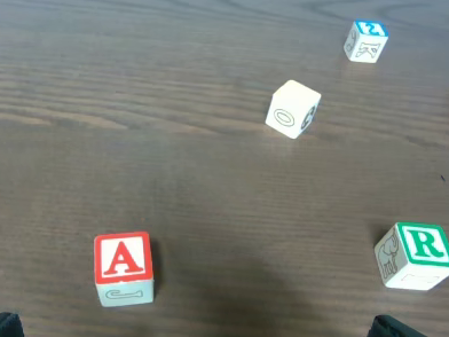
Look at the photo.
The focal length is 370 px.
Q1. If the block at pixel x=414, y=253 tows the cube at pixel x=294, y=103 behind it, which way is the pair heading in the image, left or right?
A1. right

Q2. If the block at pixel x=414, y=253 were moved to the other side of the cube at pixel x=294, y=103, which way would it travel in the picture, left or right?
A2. left

